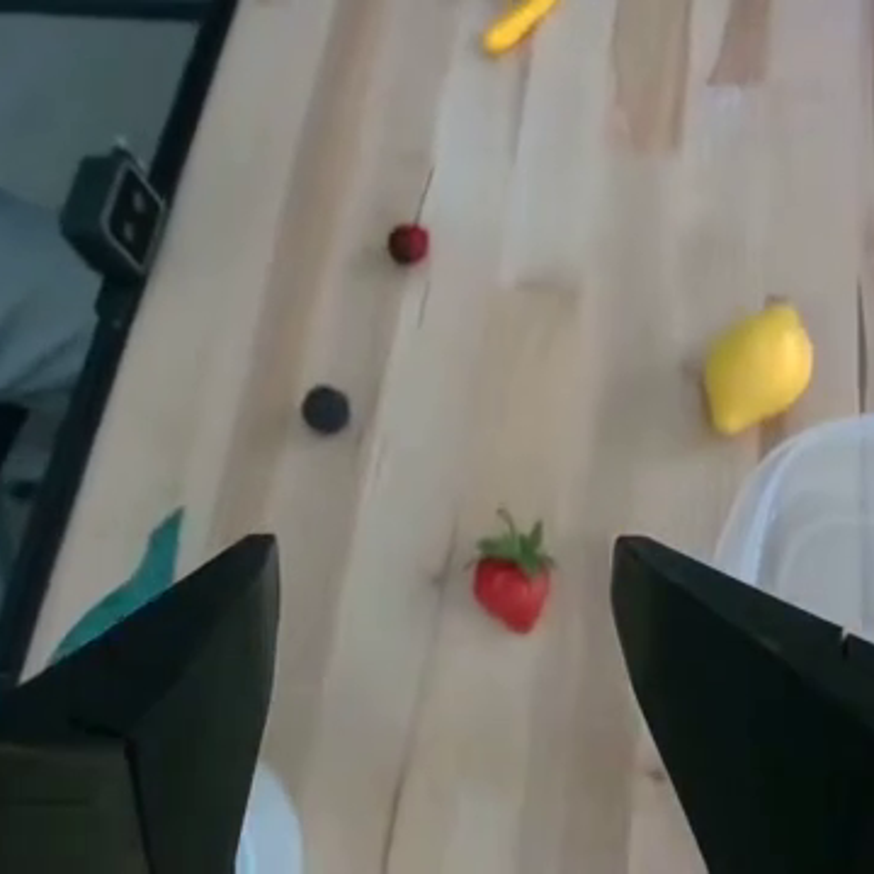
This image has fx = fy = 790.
### How much farther forward along the tool axis is the red toy strawberry at <511, 574> than the fingertips (inches)?
7.5

### Alignment to the red toy strawberry at <511, 574>, two components please: lateral and vertical. (in inches) Use signs: + is right and down.
1.6, 4.5

